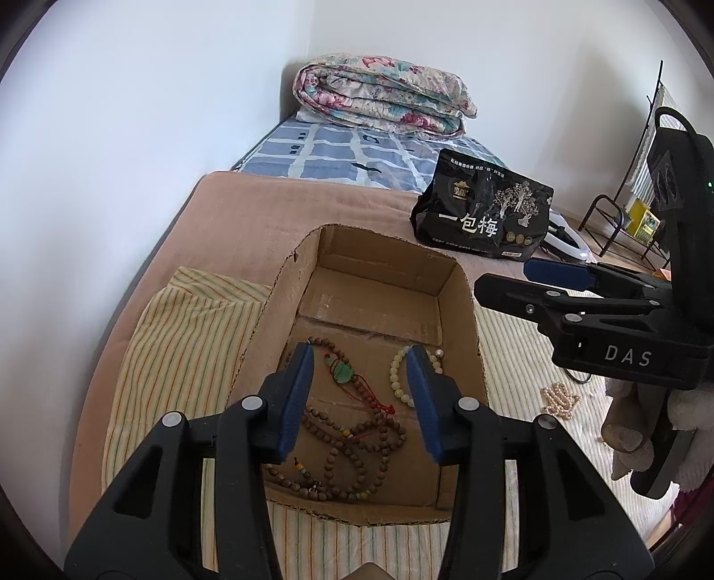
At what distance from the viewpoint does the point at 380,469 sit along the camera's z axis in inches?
6.93

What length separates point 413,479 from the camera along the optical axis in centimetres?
17.4

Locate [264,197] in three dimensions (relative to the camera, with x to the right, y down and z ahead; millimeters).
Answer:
(-157, -141, 429)

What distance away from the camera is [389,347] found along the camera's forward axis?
0.867 feet

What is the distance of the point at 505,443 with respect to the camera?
0.061 meters

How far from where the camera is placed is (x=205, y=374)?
20.6 cm

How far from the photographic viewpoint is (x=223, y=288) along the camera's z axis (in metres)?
0.277

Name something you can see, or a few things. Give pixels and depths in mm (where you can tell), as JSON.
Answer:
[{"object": "green pendant", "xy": [342, 371], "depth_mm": 234}, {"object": "brown bead strand", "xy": [353, 451]}, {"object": "cardboard box", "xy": [460, 308], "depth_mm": 264}, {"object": "striped cloth", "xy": [179, 339], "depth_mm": 222}, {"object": "small pearl string", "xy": [560, 397]}]

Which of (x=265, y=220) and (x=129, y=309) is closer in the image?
(x=129, y=309)

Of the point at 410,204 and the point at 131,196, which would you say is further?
the point at 410,204

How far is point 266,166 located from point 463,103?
820 mm

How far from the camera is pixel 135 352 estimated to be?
196 millimetres

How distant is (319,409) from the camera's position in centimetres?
20.6

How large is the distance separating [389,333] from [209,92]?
1.649ft

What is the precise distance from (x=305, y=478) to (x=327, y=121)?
1090 millimetres

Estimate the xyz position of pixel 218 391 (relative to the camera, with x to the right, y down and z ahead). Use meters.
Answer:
(-0.119, 0.094, 0.199)

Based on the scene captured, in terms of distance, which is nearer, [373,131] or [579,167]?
[373,131]

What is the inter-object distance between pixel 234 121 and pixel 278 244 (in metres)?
0.400
